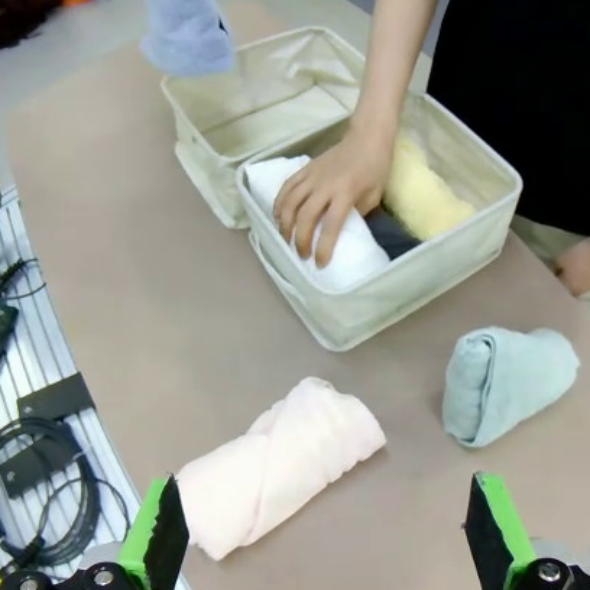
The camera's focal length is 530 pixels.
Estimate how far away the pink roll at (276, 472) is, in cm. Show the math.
Actual size ≈ 9.4 cm
Edge pixels: (247, 432), (301, 507)
Apparent size = √((301 - 247)² + (507 - 432)²) = 92 px
Distance from the camera = focal length · actual size / apparent size = 530 · 9.4 / 92 = 54.2 cm
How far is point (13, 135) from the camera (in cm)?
82.4
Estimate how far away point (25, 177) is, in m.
0.775
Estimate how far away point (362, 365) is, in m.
0.624
